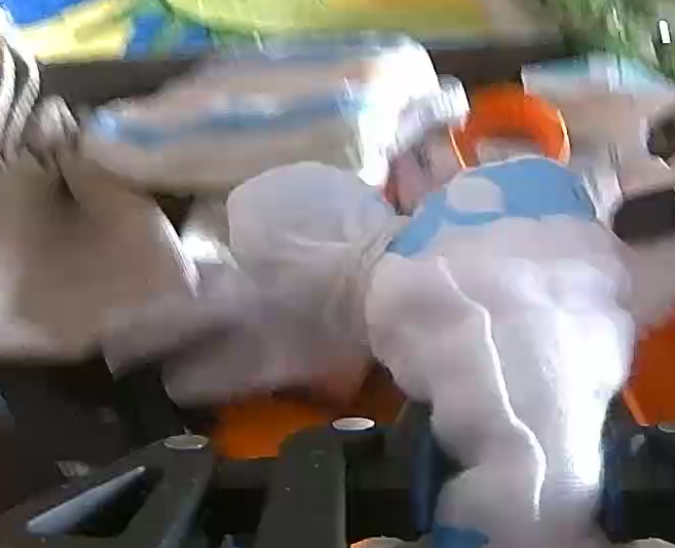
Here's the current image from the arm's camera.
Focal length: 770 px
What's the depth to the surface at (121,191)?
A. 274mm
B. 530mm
A
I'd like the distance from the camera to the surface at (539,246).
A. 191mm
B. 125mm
B
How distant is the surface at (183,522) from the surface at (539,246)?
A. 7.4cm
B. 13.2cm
A
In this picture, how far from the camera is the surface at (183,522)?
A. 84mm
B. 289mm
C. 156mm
A
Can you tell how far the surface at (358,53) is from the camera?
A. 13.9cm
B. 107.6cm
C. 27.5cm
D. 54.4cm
C
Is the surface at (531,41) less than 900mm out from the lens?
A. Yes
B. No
A
